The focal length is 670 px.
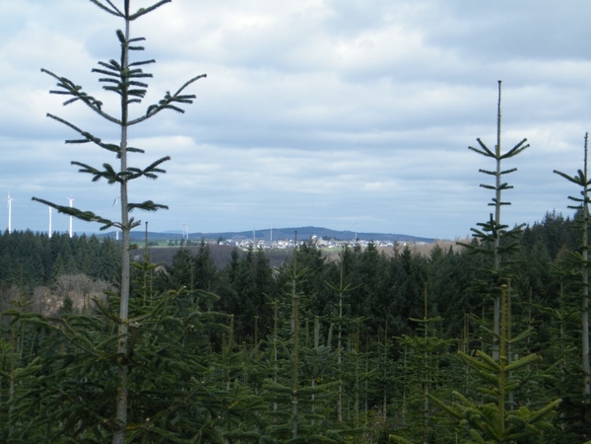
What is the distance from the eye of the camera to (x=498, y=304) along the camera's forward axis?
1495 centimetres

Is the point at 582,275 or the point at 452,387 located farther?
the point at 452,387

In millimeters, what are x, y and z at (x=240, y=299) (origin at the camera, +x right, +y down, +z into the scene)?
(-4387, 6206, 53938)

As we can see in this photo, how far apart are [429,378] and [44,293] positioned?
63.7 m

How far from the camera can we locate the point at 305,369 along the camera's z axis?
11914 millimetres

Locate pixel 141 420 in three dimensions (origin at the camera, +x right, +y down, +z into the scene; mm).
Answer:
(-1962, 2526, 8555)

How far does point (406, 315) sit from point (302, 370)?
4163 cm

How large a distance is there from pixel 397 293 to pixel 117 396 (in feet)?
147

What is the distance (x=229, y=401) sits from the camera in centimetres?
919

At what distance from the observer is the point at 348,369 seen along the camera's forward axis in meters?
27.1

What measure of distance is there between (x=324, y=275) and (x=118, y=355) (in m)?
48.5

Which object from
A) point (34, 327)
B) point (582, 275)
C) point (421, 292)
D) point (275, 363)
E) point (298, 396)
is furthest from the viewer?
point (421, 292)

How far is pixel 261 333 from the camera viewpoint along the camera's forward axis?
169ft

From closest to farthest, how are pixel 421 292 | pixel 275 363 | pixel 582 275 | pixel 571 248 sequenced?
pixel 582 275 < pixel 275 363 < pixel 421 292 < pixel 571 248

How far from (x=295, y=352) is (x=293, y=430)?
1131 mm

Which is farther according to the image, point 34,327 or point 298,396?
point 298,396

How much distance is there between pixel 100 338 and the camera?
10883 millimetres

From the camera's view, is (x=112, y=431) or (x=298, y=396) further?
(x=298, y=396)

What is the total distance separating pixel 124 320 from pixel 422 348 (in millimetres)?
17377

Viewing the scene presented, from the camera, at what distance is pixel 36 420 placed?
8.22 meters

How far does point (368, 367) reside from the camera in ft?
116

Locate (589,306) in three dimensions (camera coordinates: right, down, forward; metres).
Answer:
(6.55, 1.88, 14.98)

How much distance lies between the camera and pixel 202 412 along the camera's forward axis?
8.77 meters
